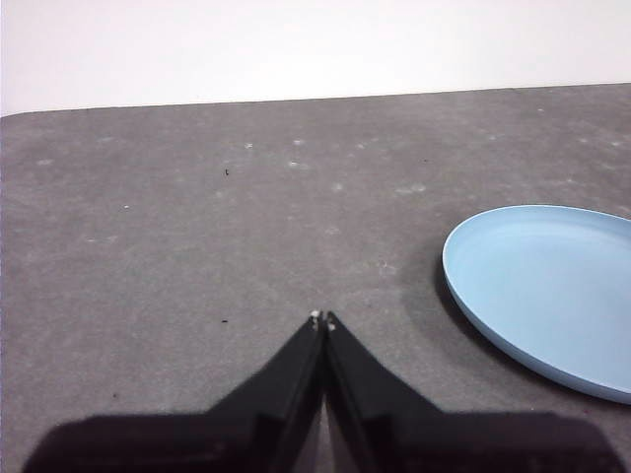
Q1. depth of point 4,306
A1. Close to 31.2 centimeters.

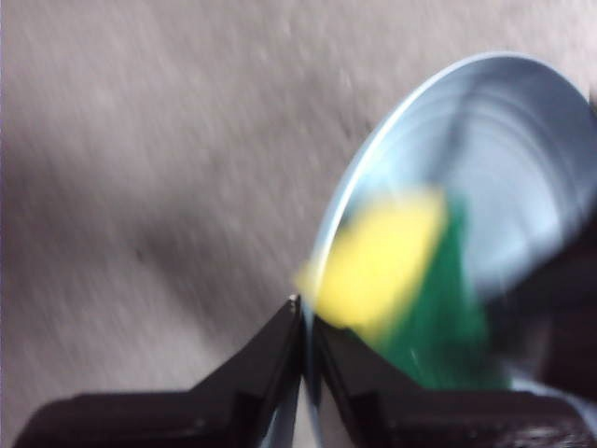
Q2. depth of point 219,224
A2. Close to 28.8 centimeters.

